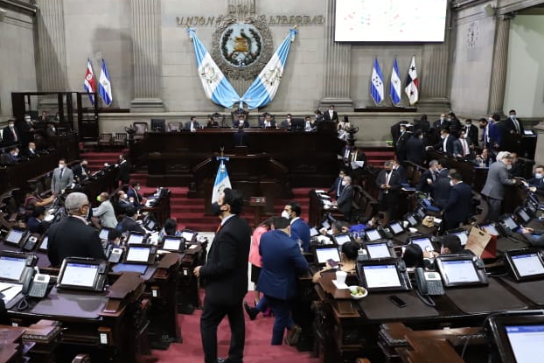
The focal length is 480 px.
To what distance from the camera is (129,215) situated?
8.06 meters

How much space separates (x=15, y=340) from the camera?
2361 mm

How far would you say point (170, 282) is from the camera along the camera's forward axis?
533cm

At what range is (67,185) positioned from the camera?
364 inches

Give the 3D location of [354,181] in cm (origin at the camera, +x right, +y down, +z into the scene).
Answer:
(193, 0, 1185)

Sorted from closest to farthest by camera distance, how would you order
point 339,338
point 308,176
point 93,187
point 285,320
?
point 339,338, point 285,320, point 93,187, point 308,176

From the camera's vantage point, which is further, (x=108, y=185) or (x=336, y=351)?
(x=108, y=185)

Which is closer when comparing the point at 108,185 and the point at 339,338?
the point at 339,338

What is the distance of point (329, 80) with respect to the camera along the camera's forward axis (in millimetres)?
17496

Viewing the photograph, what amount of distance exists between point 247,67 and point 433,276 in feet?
46.8

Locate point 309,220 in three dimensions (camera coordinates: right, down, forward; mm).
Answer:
(838, 936, 11645)

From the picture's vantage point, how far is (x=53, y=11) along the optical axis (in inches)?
654

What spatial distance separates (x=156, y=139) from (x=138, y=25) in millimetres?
6014

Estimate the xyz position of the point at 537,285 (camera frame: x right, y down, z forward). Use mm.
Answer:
(2183, 867, 4267)

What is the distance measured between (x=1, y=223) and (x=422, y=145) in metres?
9.64

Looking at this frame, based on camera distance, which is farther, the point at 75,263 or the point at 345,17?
the point at 345,17

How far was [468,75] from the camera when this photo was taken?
16.4 metres

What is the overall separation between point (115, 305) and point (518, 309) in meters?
3.00

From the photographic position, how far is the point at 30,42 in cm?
1635

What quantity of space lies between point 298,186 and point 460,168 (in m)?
3.91

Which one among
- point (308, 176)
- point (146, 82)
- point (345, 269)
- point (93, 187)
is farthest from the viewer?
point (146, 82)

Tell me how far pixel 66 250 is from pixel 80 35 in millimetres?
14614

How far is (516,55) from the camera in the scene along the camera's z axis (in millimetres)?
16104
